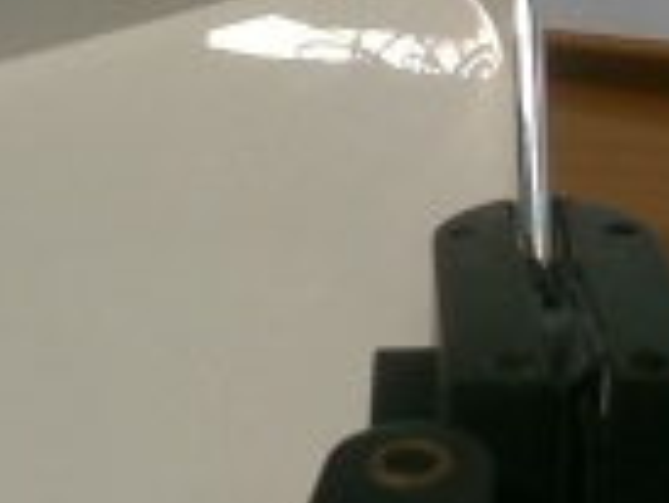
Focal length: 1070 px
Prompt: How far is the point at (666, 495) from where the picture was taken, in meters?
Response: Its depth is about 0.075 meters.

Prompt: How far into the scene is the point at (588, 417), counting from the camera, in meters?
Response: Maybe 0.077 meters.

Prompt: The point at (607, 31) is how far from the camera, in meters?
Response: That's 0.187 meters.

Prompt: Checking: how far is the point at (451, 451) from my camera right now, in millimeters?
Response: Approximately 72 millimeters.

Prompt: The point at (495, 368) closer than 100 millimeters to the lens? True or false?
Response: True

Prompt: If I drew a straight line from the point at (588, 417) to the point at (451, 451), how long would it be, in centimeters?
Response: Roughly 1.2 centimeters.

